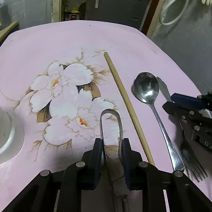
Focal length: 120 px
Question: How do the shiny steel spoon at [150, 100] and the spot at [139, 180] compare, which is closer to the camera?
A: the shiny steel spoon at [150, 100]
B: the spot at [139, 180]
Answer: B: the spot at [139, 180]

Question: the camera and the spot at [14, 153] less than 6 cm apart?
A: No
B: Yes
Answer: A: No

Question: Compare the pink flowered tablecloth at [43, 46] with the long wooden stick at [127, 105]: which one is closer to the camera?
A: the long wooden stick
B: the pink flowered tablecloth
Answer: A: the long wooden stick

Question: Tell me the distance from the viewpoint to the spot at [101, 145].
A: 10.8 cm
B: 62.8 cm
C: 35.0 cm
D: 19.5 cm
Answer: A: 10.8 cm

Question: Is the spot at [55, 58] more than 33 cm from where the picture was taken?
A: No
B: Yes
Answer: A: No

Question: how far is it the pink flowered tablecloth at [43, 46] to the long wooden stick at [127, 105]
A: 80.4 cm
B: 22.2 cm
C: 42.2 cm
D: 153.0 cm
Answer: B: 22.2 cm

